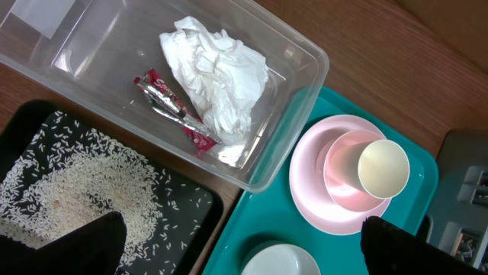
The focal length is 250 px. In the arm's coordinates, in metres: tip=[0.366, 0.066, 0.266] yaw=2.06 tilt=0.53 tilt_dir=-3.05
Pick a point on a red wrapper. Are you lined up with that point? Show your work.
Red wrapper: at (203, 142)
Where the gripper would land: (207, 173)
Error right in the image ~ 0.000 m
Error up in the image ~ 0.034 m
Image right, in the arm's axes = (cos(yaw), sin(yaw)) = (cos(2.06), sin(2.06)) = (-0.470, 0.883)
Image up, in the arm's axes = (-sin(yaw), cos(yaw)) = (-0.883, -0.470)
Move = error right * image right + error up * image up = 0.000 * (-0.470, 0.883) + 0.034 * (-0.883, -0.470) = (-0.030, -0.016) m
Target = tip + move = (0.366, 0.066) + (-0.030, -0.016) = (0.336, 0.050) m
Length of the move = sqrt((-0.030)**2 + (-0.016)**2) = 0.034 m
Lined up (within 0.02 m)? 0.034 >= 0.02, so no
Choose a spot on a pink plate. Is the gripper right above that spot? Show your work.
Pink plate: at (336, 221)
Where the gripper would land: (207, 173)
Error right in the image ~ 0.212 m
Error up in the image ~ -0.088 m
Image right, in the arm's axes = (cos(yaw), sin(yaw)) = (cos(2.06), sin(2.06)) = (-0.470, 0.883)
Image up, in the arm's axes = (-sin(yaw), cos(yaw)) = (-0.883, -0.470)
Move = error right * image right + error up * image up = 0.212 * (-0.470, 0.883) + (-0.088) * (-0.883, -0.470) = (-0.022, 0.229) m
Target = tip + move = (0.366, 0.066) + (-0.022, 0.229) = (0.344, 0.295) m
Length of the move = sqrt((-0.022)**2 + 0.229**2) = 0.230 m
Lined up (within 0.02 m)? 0.230 >= 0.02, so no
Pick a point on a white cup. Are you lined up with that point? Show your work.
White cup: at (370, 166)
Where the gripper would land: (207, 173)
Error right in the image ~ 0.214 m
Error up in the image ~ 0.005 m
Image right, in the arm's axes = (cos(yaw), sin(yaw)) = (cos(2.06), sin(2.06)) = (-0.470, 0.883)
Image up, in the arm's axes = (-sin(yaw), cos(yaw)) = (-0.883, -0.470)
Move = error right * image right + error up * image up = 0.214 * (-0.470, 0.883) + 0.005 * (-0.883, -0.470) = (-0.105, 0.187) m
Target = tip + move = (0.366, 0.066) + (-0.105, 0.187) = (0.261, 0.253) m
Length of the move = sqrt((-0.105)**2 + 0.187**2) = 0.214 m
Lined up (within 0.02 m)? 0.214 >= 0.02, so no
